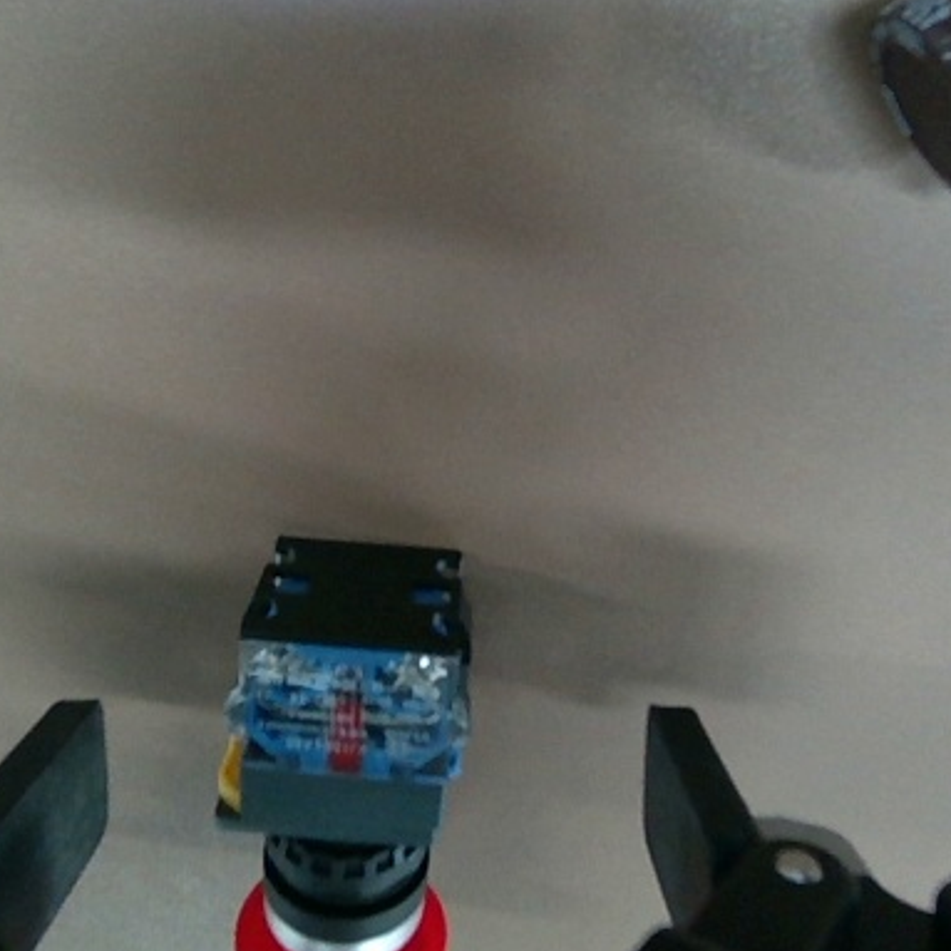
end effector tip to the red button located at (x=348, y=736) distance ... 20mm
